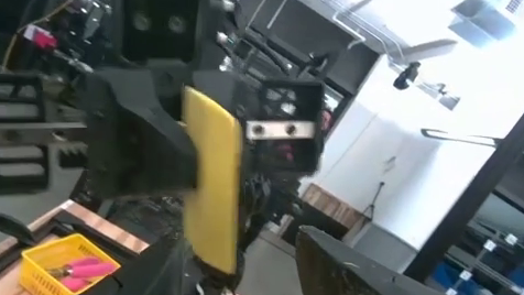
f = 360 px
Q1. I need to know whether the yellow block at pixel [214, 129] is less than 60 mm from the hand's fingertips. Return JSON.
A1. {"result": true}

